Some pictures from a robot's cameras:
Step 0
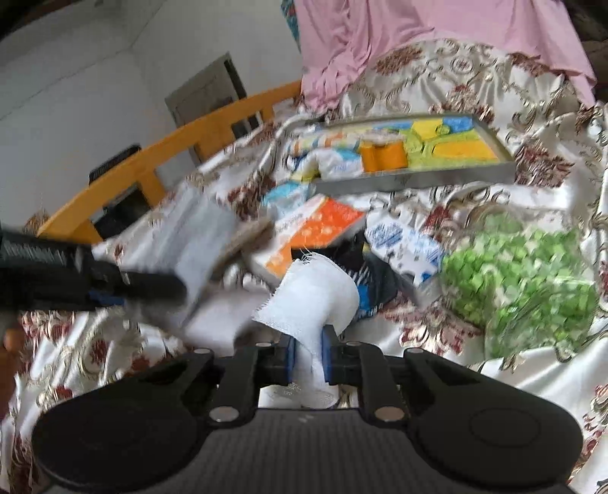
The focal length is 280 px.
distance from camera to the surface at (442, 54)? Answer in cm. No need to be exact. 52 centimeters
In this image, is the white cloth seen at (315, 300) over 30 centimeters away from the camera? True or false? false
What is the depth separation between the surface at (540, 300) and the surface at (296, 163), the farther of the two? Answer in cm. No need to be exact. 36 centimeters
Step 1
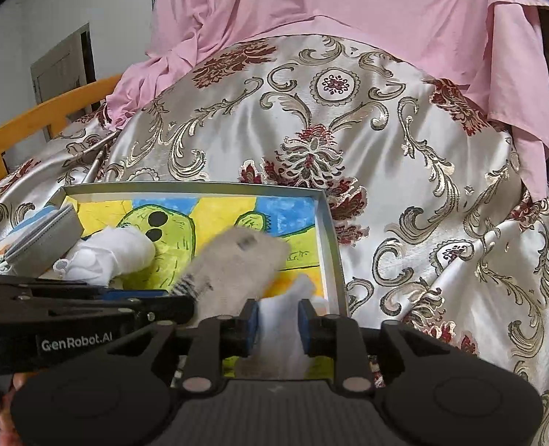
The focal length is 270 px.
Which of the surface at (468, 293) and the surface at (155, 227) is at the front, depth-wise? the surface at (468, 293)
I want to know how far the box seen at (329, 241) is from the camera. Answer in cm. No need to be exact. 26 centimeters
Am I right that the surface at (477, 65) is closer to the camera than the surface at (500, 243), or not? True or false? false
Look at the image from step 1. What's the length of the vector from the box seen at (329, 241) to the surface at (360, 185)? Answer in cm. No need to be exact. 8 centimeters
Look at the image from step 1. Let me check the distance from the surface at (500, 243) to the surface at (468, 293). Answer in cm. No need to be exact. 9 centimeters
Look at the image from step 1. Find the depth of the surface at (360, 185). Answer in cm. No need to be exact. 29 centimeters
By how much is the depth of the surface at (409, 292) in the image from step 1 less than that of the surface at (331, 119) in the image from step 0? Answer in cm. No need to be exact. 45 centimeters
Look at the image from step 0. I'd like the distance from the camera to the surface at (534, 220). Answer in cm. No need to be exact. 19 centimeters
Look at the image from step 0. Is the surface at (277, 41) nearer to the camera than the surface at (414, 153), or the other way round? the surface at (414, 153)
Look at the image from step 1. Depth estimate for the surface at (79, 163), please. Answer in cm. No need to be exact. 36 centimeters
